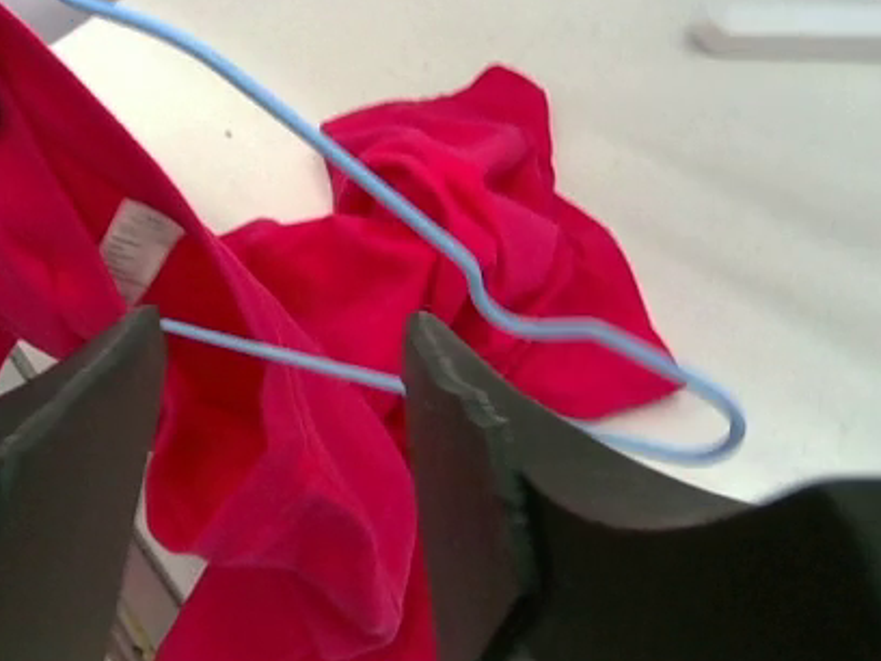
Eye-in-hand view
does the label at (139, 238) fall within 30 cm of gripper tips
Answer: Yes.
